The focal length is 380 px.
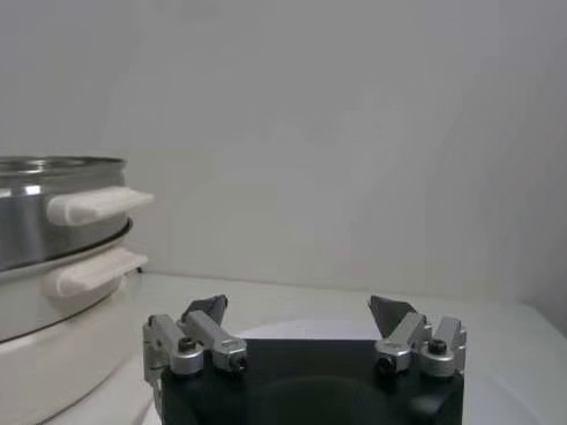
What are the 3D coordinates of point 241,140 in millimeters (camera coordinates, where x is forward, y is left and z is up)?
(615, 68, 117)

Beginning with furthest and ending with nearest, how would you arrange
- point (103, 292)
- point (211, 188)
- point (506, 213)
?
1. point (211, 188)
2. point (506, 213)
3. point (103, 292)

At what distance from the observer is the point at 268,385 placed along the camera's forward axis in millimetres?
135

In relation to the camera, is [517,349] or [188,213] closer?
[517,349]

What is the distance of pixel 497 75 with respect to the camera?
1.721 ft

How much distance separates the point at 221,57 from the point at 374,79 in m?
0.24

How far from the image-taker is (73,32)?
2.115 feet

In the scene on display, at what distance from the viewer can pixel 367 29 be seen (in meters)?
0.54

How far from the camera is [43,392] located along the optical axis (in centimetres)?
31.0

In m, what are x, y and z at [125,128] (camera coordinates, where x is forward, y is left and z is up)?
(0.656, 0.276, 0.146)

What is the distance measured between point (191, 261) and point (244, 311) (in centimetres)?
17.8

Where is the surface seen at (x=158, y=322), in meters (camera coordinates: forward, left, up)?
(0.167, 0.056, -0.049)

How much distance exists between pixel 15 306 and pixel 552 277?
672mm

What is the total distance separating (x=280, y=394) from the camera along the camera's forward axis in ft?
0.43

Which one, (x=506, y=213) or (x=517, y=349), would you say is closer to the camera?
(x=517, y=349)

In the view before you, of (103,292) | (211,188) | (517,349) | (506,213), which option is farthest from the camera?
(211,188)

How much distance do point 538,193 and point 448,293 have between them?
0.20 meters

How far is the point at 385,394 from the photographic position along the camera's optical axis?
131mm

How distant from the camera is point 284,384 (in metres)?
0.14

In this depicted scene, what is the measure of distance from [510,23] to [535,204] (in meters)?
0.25

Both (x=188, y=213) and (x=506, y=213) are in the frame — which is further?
(x=188, y=213)

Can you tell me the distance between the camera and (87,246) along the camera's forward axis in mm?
333

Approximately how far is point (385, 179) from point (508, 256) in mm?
219
